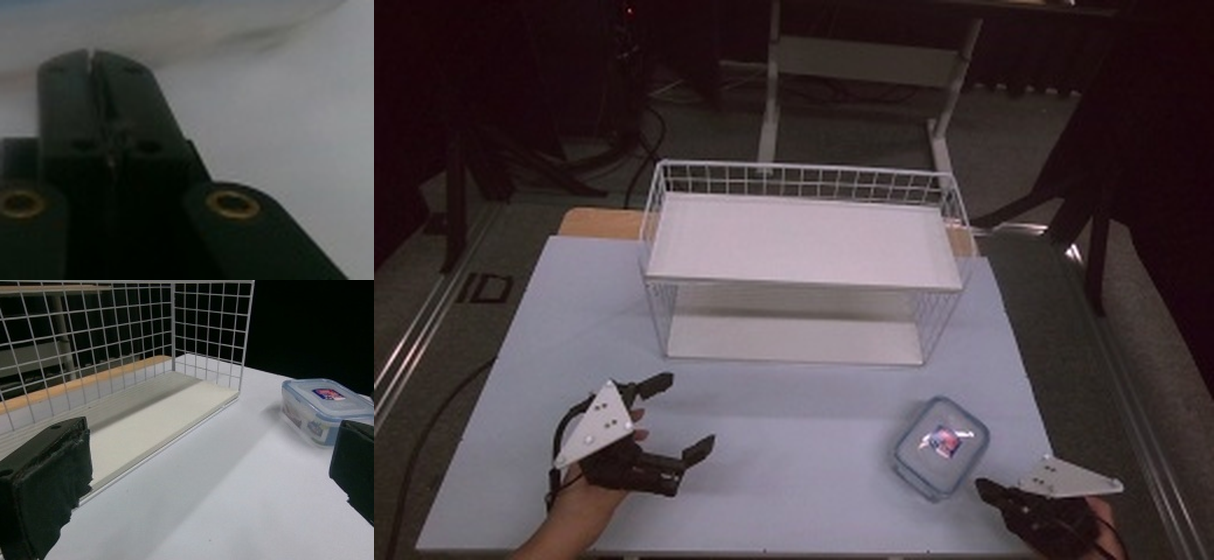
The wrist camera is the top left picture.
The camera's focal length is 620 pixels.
[request] depth of point (278, 161)
[reply] I'd say 160 millimetres.
[request] What depth does the camera see point (181, 192) at?
[reply] 81 millimetres or so.
[request] Give me the difference in range between point (184, 115) and point (172, 230), the first being farther.
[reply] Just about 79 millimetres.
[request] Tell me the distance from the viewpoint to point (203, 95).
[reply] The camera is 162 millimetres from point (203, 95).
[request] i need the depth for point (292, 109)
[reply] Point (292, 109) sits about 166 millimetres away.
[request] Quick one: depth of point (198, 275)?
[reply] Approximately 71 millimetres.
[request] Checking: how far is point (203, 95) from point (172, 230)?
[reply] It's about 86 millimetres.
